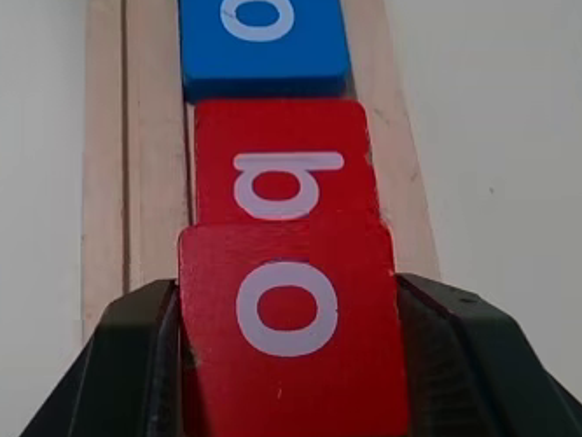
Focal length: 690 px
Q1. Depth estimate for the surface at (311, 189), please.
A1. 12.1 cm.

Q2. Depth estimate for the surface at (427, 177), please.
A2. 13.8 cm.

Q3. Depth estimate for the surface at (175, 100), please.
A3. 13.1 cm.

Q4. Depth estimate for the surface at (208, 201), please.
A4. 11.8 cm.

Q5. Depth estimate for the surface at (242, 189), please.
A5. 11.9 cm.

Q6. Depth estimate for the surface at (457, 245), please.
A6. 13.3 cm.

